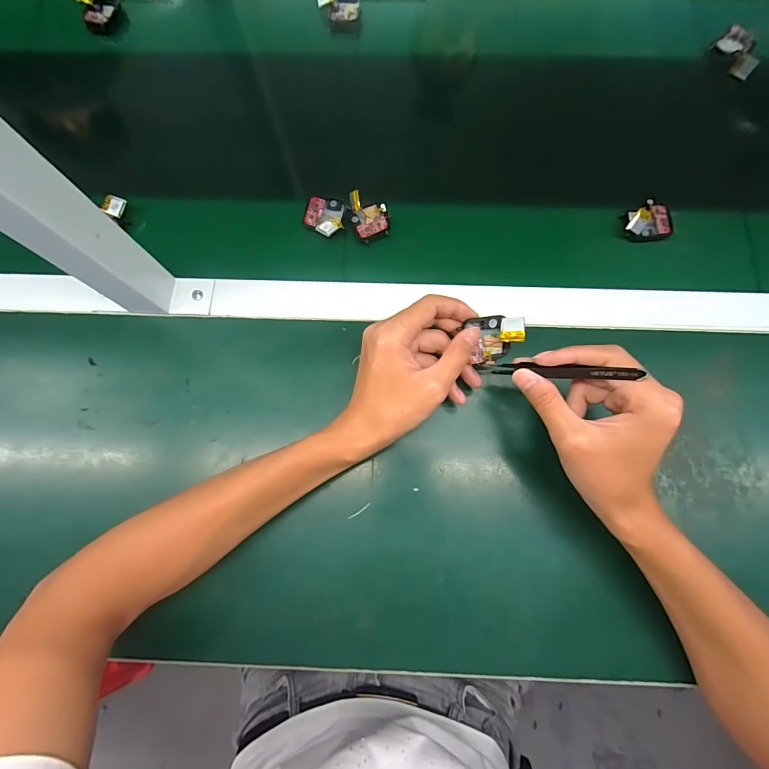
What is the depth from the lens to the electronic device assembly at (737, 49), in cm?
43.3
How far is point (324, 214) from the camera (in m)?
0.386
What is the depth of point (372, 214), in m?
0.377
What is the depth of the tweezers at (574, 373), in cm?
28.1
